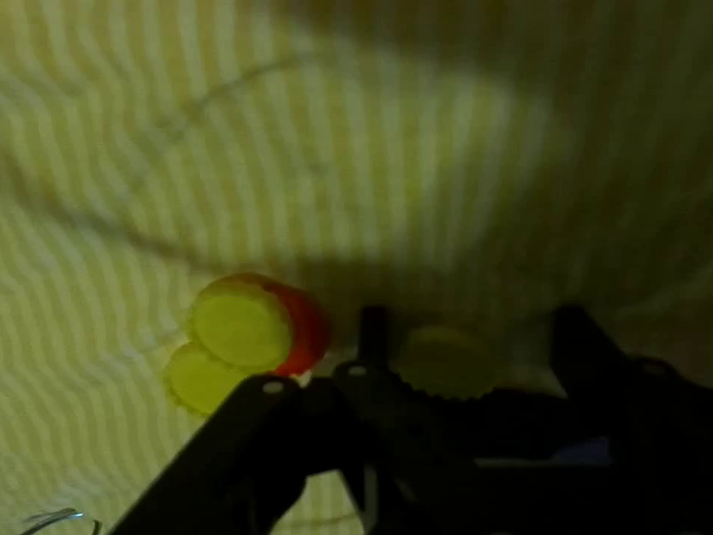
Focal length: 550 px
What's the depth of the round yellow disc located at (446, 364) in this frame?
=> Estimated at 0.162 meters.
